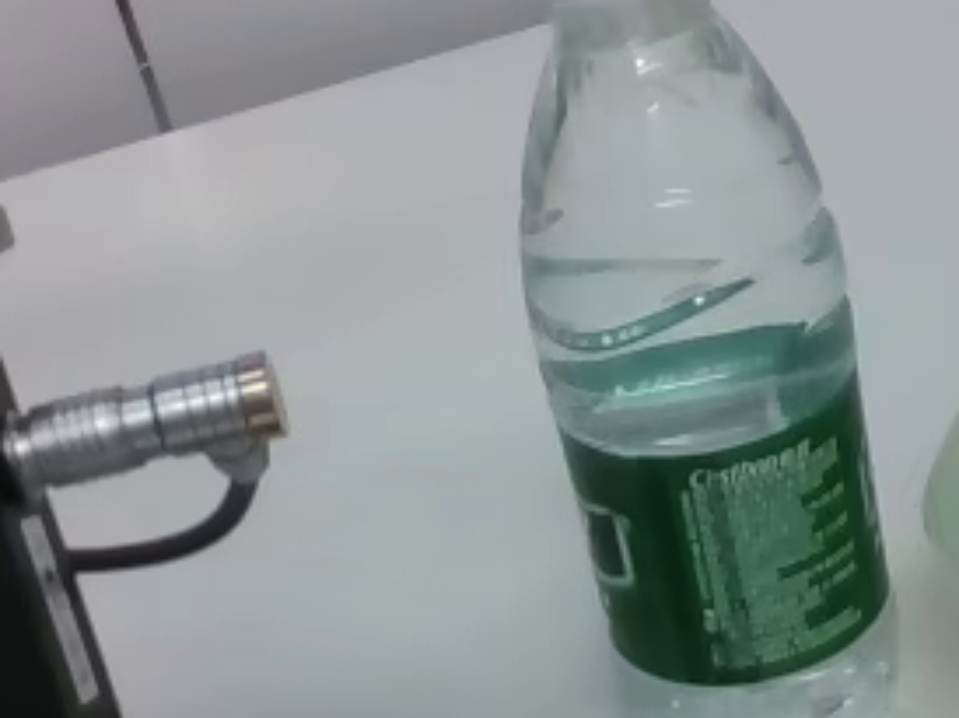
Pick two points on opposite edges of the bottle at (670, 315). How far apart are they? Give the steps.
True size ≈ 5.8 cm
Edges: (537, 342), (846, 280)
Apparent size = √((846 - 537)² + (342 - 280)²) = 315 px
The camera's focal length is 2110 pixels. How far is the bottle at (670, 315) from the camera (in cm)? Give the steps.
Depth = focal length × true size / apparent size = 2110 × 5.8 / 315 = 38.9 cm
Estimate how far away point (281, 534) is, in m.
0.55
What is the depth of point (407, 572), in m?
0.52
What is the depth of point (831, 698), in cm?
42.4
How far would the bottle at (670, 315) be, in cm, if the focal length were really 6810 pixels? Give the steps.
Depth = focal length × true size / apparent size = 6810 × 5.8 / 315 = 125.4 cm
